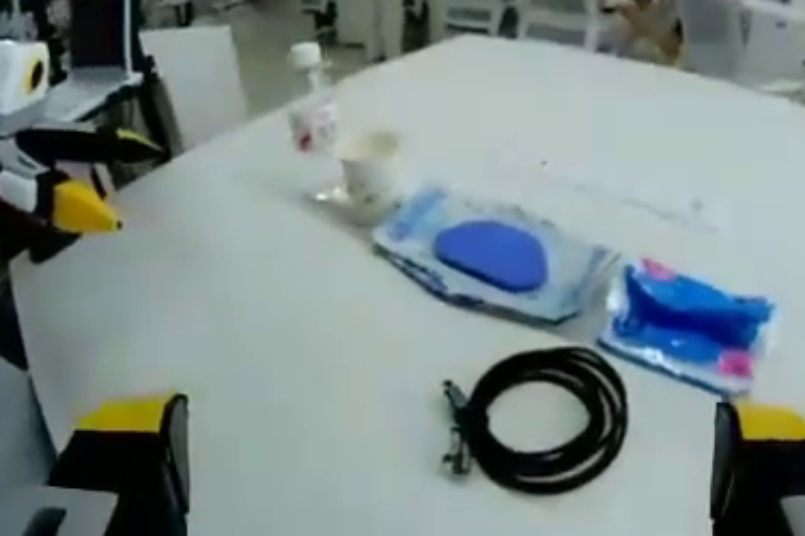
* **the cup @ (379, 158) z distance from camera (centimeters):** 42
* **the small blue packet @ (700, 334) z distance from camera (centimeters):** 30
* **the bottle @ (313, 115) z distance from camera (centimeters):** 46
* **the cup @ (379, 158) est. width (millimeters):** 53
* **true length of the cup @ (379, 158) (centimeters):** 9
